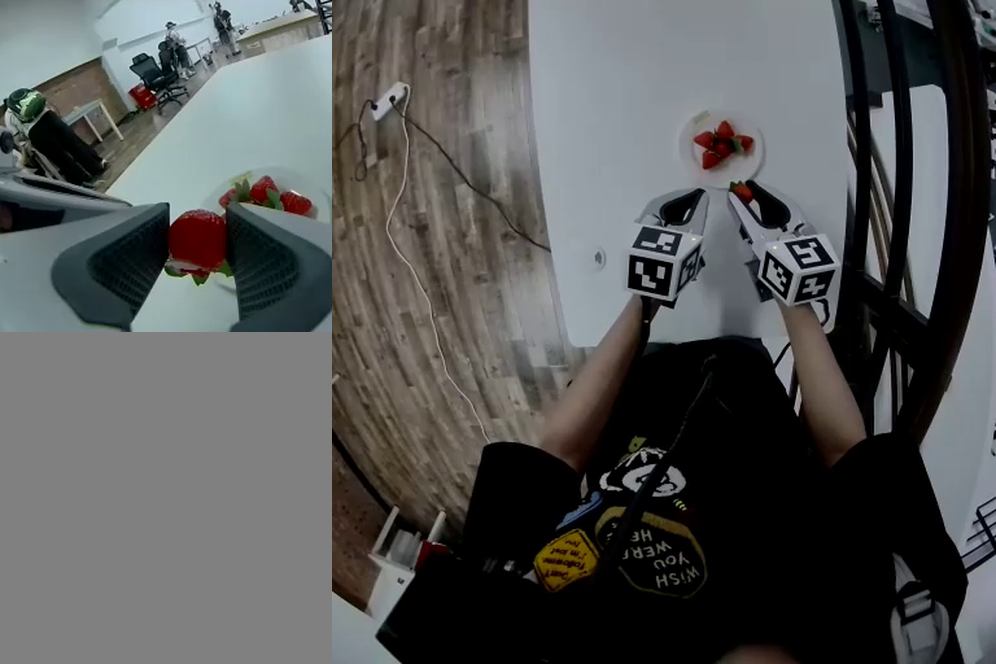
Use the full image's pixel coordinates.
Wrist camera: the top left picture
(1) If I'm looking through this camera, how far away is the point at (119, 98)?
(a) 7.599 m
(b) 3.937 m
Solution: (b) 3.937 m
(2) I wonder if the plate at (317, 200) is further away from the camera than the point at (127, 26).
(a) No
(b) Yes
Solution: (a) No
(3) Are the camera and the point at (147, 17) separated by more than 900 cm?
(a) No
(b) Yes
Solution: (a) No
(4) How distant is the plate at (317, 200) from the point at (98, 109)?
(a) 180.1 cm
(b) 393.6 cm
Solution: (b) 393.6 cm
